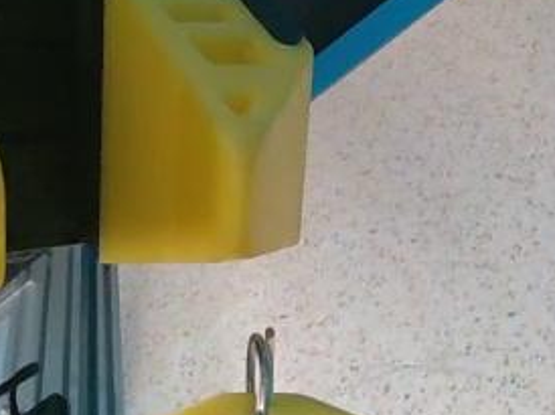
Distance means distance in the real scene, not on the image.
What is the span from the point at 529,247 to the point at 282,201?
0.35 meters

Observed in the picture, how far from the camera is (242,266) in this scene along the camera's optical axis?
0.58 meters

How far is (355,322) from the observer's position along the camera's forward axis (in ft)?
1.56

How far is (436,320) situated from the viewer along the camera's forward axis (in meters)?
0.44

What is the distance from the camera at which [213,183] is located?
103 millimetres

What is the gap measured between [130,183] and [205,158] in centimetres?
3.3

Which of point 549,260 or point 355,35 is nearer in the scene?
point 549,260

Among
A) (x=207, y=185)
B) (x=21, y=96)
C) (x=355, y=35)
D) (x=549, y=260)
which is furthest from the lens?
(x=355, y=35)

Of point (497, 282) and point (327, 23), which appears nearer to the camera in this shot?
point (497, 282)

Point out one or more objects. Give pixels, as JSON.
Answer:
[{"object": "thin silvery ring", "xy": [256, 379]}]

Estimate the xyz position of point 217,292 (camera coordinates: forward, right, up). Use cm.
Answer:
(57.7, -4.3, -6.0)

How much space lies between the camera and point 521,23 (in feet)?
1.84

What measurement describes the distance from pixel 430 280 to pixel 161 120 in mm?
362

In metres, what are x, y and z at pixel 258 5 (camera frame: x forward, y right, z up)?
(0.132, -0.003, 0.034)

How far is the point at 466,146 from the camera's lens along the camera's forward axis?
1.681ft

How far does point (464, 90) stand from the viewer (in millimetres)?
551

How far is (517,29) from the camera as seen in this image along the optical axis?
557 millimetres

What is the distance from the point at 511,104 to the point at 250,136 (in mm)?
445
